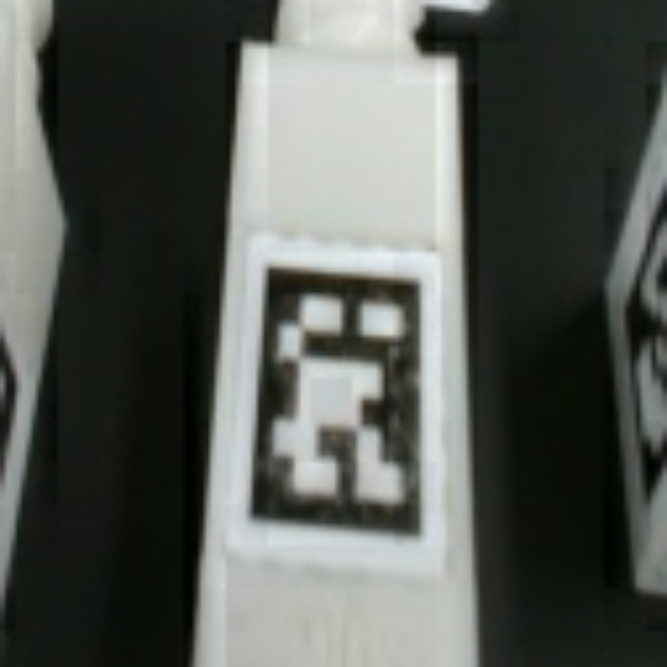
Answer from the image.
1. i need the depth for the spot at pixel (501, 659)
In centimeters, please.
around 12.0 cm
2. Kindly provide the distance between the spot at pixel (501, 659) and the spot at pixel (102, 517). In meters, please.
around 0.060 m
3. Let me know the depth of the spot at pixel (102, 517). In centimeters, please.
around 12.5 cm
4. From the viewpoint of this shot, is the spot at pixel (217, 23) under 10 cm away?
no
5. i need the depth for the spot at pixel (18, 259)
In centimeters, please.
around 12.1 cm
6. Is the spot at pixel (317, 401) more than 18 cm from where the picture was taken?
no
